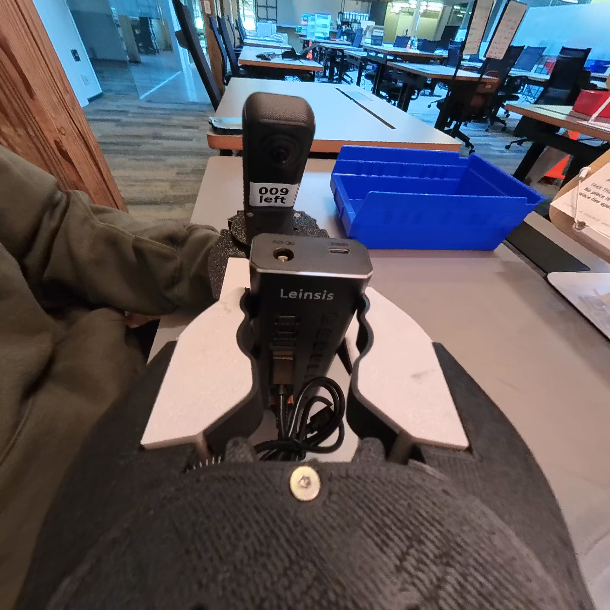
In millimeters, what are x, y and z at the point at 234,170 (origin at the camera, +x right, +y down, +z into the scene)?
(-173, -333, 633)

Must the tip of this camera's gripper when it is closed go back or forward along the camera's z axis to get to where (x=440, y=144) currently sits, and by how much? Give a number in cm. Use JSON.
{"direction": "forward", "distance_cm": 62.5}

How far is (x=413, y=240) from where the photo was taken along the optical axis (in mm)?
434

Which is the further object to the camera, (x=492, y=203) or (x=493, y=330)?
(x=492, y=203)

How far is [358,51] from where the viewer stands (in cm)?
425.9

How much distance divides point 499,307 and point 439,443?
0.393 m

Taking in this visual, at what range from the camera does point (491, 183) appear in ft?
1.588

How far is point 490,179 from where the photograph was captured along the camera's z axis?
0.484m

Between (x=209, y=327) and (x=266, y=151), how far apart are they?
0.130m

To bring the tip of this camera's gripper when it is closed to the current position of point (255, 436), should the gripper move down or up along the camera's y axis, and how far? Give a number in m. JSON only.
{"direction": "down", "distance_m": 0.125}

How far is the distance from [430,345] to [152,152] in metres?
3.396

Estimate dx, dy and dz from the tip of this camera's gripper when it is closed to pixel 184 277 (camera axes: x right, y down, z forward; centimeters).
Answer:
(-13.6, -2.3, 14.4)

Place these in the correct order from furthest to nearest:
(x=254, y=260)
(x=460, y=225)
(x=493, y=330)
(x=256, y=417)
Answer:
(x=460, y=225)
(x=493, y=330)
(x=254, y=260)
(x=256, y=417)

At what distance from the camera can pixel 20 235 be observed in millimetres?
242

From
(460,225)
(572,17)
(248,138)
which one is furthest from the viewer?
(572,17)

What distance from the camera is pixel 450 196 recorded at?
36.7 cm

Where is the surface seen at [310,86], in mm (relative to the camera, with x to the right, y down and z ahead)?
(30, -1232, 1441)

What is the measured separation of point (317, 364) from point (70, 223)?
293 millimetres

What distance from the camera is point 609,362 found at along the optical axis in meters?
0.313

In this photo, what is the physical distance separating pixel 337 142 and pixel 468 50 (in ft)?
8.060

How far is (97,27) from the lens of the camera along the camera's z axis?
12.168ft

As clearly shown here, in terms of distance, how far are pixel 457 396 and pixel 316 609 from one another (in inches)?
2.25

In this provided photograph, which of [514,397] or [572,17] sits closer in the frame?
[514,397]

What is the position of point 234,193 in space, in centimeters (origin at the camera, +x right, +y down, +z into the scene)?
(-15.0, -23.9, 54.8)

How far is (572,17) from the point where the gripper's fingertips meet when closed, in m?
7.313

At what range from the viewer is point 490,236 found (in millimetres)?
438

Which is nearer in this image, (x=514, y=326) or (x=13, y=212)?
(x=13, y=212)
